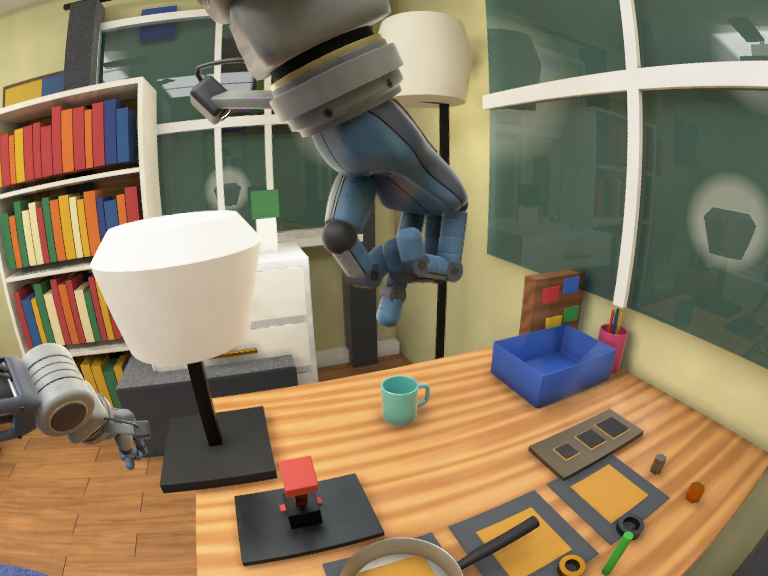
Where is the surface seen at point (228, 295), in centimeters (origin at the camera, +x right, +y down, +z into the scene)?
(-24.3, 1.2, 58.1)

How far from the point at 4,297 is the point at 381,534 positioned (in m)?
2.870

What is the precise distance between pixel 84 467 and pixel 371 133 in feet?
7.392

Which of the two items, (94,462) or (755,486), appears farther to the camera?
(94,462)

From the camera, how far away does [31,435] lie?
5.202 ft

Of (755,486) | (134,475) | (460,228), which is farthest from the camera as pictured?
(134,475)

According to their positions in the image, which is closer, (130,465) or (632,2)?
(130,465)

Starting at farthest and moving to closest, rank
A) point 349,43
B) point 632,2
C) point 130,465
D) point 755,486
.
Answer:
point 632,2
point 755,486
point 130,465
point 349,43

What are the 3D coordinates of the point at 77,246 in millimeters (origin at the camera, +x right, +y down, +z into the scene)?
(-1543, -209, 1551)

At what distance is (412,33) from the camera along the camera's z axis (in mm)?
1281

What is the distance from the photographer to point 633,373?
1.015 m

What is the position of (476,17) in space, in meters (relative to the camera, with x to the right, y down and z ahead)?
(0.419, -1.224, 1.452)

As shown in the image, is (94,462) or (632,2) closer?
(632,2)

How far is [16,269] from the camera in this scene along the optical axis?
1.509m

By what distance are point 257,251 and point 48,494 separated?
6.130 ft

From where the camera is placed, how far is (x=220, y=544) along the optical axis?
0.523m

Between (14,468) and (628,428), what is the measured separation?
2730 mm

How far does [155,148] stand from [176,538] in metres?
1.915

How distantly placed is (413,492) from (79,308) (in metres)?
1.931

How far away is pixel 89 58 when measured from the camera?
58.72 inches

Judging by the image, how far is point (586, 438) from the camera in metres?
0.748

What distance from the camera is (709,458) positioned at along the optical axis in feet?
2.027

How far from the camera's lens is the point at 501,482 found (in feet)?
2.216
